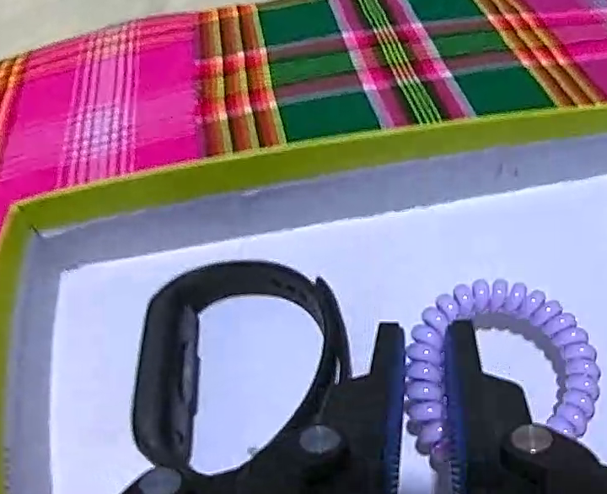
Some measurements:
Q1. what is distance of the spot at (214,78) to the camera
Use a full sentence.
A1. The depth at the spot at (214,78) is 0.215 m.

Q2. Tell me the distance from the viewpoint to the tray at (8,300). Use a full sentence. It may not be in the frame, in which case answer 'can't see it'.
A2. In this image, the depth of the tray at (8,300) is roughly 0.132 m.

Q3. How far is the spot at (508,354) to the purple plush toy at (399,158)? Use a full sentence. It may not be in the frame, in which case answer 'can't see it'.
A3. can't see it

